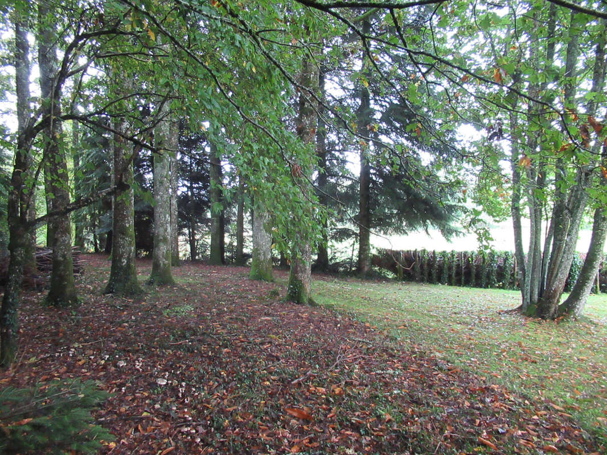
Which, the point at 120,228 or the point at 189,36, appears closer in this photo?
the point at 189,36

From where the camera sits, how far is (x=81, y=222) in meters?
15.2

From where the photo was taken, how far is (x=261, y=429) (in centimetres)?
281

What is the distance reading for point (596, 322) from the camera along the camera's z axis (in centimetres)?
708

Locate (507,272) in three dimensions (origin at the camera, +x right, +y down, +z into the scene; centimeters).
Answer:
(858, 188, 1321)

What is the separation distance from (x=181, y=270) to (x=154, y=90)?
7.56 meters

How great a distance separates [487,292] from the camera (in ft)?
39.3

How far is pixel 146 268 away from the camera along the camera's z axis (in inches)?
430

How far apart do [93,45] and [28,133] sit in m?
1.76

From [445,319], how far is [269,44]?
6.63m

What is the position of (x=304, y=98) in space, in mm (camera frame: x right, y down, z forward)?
(12, -1108, 2680)

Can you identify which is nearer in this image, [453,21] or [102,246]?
[453,21]

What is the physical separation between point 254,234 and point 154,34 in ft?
25.3

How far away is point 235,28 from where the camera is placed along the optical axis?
2146 mm

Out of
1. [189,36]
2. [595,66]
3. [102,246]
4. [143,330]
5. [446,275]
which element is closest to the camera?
[189,36]

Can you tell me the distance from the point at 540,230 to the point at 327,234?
6.41 metres

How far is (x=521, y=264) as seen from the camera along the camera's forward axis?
25.8ft

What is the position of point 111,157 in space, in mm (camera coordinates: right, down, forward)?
(-7697, -2794, 12547)

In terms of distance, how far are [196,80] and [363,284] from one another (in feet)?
33.9

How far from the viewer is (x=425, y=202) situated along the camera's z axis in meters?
12.7

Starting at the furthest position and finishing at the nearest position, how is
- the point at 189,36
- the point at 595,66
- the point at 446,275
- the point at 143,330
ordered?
the point at 446,275 → the point at 595,66 → the point at 143,330 → the point at 189,36

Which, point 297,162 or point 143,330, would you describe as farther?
point 143,330

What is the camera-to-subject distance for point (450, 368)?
4.13 metres
